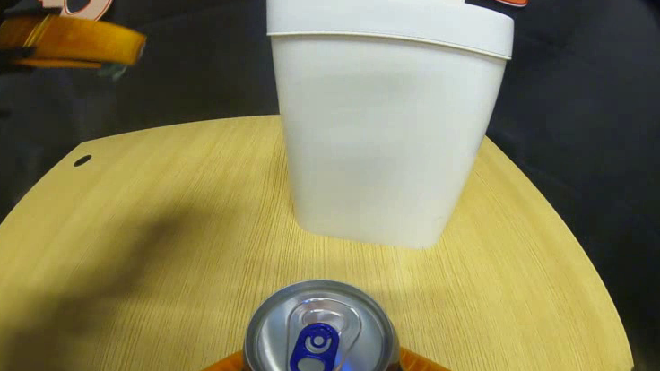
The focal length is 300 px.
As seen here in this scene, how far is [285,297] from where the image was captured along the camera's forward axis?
112 millimetres

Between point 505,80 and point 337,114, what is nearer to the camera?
point 337,114

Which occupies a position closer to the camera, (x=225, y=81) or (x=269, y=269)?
(x=269, y=269)

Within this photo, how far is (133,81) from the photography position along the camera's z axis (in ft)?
1.58

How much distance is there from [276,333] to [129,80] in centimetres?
65.4

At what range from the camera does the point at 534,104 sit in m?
0.51

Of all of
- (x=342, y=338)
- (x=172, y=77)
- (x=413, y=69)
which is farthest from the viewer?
(x=172, y=77)

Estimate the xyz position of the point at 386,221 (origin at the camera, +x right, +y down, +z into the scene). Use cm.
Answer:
(5.9, 4.1, 28.9)

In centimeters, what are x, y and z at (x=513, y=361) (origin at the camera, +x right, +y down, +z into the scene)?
(17.9, 17.7, 18.0)

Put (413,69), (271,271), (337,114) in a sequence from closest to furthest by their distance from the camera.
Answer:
1. (413,69)
2. (337,114)
3. (271,271)

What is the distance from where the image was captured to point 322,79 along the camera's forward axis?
209mm

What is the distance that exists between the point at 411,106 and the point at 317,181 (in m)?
0.12

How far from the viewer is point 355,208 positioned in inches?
11.23

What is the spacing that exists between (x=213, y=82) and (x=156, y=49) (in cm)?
15.5

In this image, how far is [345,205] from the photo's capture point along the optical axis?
11.22 inches

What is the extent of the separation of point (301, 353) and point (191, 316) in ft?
0.60

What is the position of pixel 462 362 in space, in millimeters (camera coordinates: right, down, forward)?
(121, 169, 187)

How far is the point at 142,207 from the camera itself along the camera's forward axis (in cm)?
34.6

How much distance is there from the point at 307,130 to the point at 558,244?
376mm

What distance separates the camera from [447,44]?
0.17m

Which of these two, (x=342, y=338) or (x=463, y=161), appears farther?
(x=463, y=161)

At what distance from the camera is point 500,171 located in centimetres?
45.5

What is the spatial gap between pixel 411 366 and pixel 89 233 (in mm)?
427
